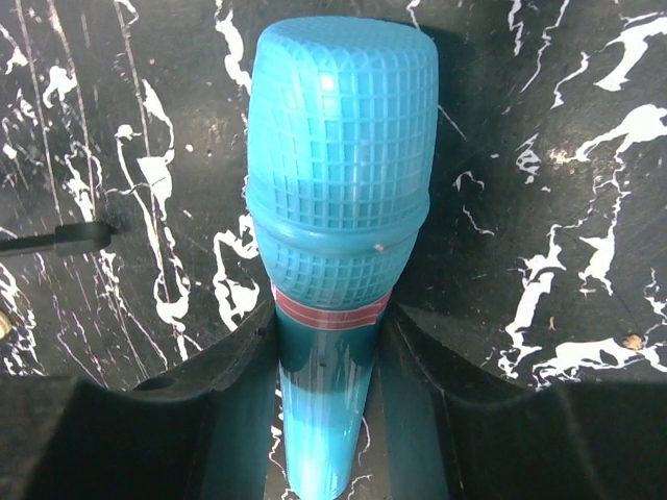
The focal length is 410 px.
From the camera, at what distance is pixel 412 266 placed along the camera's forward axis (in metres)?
0.145

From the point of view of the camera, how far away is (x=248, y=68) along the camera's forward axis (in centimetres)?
12.6

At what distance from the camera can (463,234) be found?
13.2 centimetres

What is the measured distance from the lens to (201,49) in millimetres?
128

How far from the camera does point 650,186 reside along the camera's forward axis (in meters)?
0.108

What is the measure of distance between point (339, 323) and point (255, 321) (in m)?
0.031

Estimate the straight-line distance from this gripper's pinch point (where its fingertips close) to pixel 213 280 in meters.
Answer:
0.064

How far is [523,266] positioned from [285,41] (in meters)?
0.103

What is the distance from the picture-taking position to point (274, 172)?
7.2 cm

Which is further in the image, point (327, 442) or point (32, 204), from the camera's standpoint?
point (32, 204)

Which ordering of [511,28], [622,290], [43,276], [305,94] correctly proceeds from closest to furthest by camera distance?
[305,94] → [511,28] → [622,290] → [43,276]

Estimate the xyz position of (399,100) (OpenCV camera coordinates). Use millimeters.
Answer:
(11, -25, 66)

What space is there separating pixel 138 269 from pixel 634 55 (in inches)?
7.94

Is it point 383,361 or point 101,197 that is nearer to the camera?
point 383,361

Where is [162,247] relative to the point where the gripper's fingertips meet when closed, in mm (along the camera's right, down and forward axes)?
(-76, -23, 34)

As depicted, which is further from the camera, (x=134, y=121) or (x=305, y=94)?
(x=134, y=121)

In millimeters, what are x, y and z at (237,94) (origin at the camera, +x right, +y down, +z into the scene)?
(-31, -52, 132)

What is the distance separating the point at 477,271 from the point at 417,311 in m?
0.029

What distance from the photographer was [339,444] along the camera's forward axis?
15.0 centimetres

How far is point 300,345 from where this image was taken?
106mm

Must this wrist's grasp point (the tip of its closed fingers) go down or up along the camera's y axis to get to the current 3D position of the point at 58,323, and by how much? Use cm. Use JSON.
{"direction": "down", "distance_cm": 2.3}

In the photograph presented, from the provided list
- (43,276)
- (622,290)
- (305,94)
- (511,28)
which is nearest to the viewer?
(305,94)

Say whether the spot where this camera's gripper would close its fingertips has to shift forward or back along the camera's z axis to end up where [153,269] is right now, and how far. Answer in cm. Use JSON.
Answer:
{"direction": "forward", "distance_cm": 4.4}

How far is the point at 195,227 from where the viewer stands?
17.0 cm

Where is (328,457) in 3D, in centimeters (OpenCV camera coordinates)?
(-0.2, 7.7, 15.5)

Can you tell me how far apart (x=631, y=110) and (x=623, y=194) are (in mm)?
23
